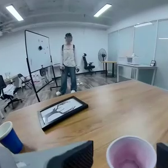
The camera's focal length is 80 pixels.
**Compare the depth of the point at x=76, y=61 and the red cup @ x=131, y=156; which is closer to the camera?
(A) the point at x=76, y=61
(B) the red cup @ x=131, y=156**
B

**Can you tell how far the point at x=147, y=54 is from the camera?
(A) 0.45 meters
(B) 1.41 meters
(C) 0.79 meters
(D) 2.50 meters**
D

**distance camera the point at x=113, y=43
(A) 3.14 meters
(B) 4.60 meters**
B

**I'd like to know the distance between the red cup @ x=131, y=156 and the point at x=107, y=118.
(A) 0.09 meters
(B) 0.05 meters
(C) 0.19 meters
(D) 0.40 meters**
C

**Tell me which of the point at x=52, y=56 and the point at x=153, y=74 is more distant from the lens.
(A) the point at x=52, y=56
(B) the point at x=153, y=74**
A

